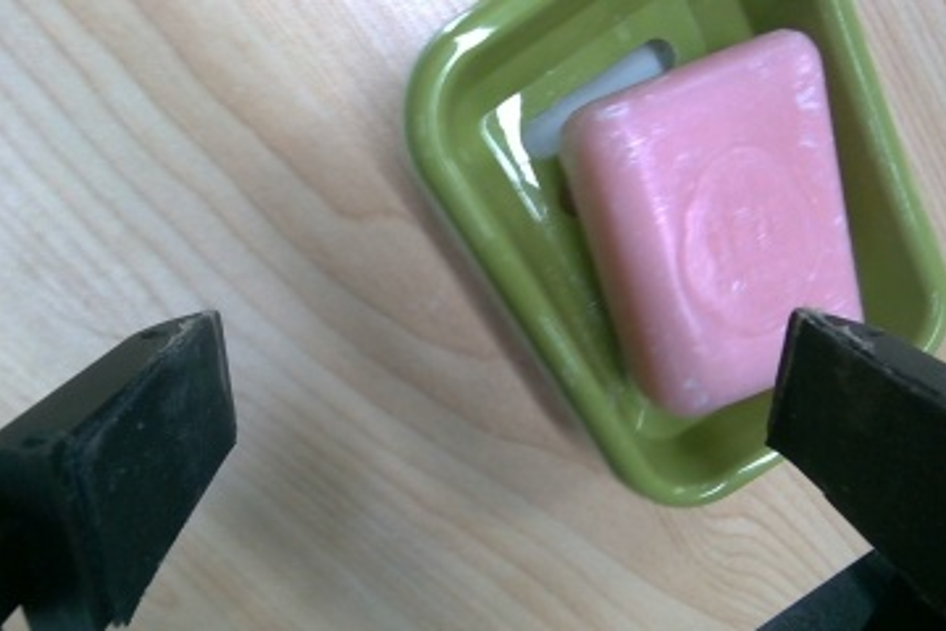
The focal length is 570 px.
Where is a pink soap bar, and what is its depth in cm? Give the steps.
Location: (700, 164)
Endpoints: (598, 267), (839, 191)
Size in pixels = sqrt((839 - 598)^2 + (267 - 191)^2) = 253 px
True size ≈ 5.6 cm
Distance from the camera = focal length * true size / size in pixels = 570 * 5.6 / 253 = 12.6 cm
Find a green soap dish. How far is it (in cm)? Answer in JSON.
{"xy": [471, 67], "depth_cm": 11.0}
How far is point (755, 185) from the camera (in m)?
0.123
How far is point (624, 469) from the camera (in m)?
0.142
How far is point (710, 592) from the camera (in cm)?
20.1
